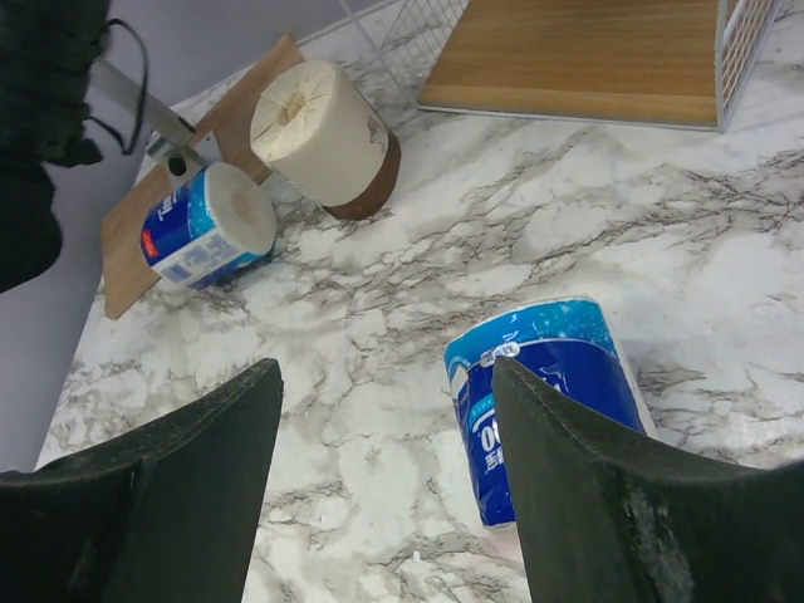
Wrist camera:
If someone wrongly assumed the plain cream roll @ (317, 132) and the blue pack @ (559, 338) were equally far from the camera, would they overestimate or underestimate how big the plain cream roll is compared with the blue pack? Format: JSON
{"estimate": "underestimate"}

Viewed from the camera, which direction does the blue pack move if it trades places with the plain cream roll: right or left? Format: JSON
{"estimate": "left"}

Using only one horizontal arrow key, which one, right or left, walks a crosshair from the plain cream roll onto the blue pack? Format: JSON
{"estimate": "right"}

